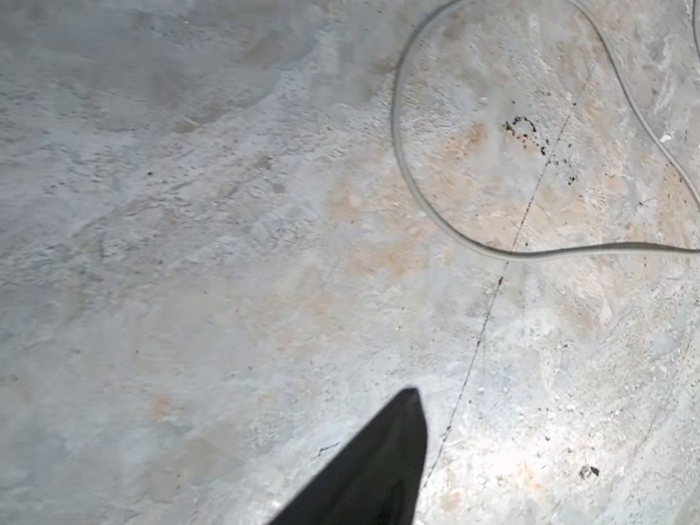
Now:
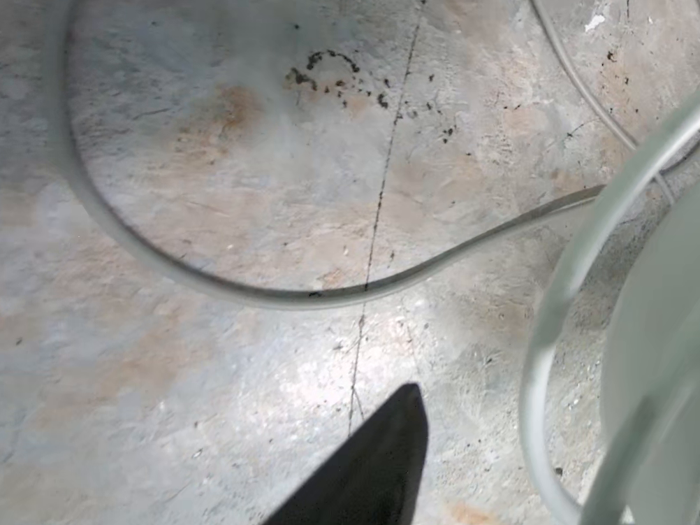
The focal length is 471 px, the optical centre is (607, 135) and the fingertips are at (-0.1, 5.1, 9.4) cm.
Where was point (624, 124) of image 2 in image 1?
[676, 208]
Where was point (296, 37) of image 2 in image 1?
[512, 107]
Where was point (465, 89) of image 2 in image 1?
[586, 157]
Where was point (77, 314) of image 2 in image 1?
[379, 217]
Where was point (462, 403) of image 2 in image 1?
[542, 371]
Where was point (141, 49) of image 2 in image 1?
[448, 95]
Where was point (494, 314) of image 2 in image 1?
[575, 311]
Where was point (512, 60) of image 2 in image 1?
[614, 148]
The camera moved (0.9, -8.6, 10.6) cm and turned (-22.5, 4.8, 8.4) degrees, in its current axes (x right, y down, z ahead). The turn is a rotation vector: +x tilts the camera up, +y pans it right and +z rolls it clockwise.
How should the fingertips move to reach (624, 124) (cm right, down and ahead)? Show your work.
In image 1: (676, 208)
Lens distortion: small, but non-square pixels can throw off triangulation
Depth by eye ~ 23.1 cm
Right of the camera = (x - centre x) * depth / focal length = (624 - 607) * 23.1 / 471 = 0.8 cm
Down from the camera = (y - centre y) * depth / focal length = (124 - 135) * 23.1 / 471 = -0.5 cm
Offset = (right, down, depth) - fingertips = (0.8, -0.5, 23.1) - (-0.1, 5.1, 9.4) = (0.9, -5.6, 13.7) cm
Would the fingertips close on that exact spot? no
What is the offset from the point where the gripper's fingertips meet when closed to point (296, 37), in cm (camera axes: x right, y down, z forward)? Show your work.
In image 1: (512, 107)
Lens distortion: small
Without the rotation = (512, 107) rotated by (22.5, -4.8, -8.4) degrees = (439, -76)
Parallax in x = 439 - 296 = 143 px
Pixels from centre = 439 - 607 = -168 px
Depth = (focal length * move right - pixels from centre * move ahead) / parallax = (471 * 0.9 - (-168) * 10.6) / 143 = (423.9 - (-1780.8)) / 143 = 2204.7 / 143 = 15.4 cm
Right of the camera ~ -10.2 cm
Down from the camera ~ -3.0 cm
Offset = (right, down, depth) - fingertips = (-10.2, -3.0, 15.4) - (-0.1, 5.1, 9.4) = (-10.1, -8.1, 6.0) cm
Would the fingertips close on that exact spot? no
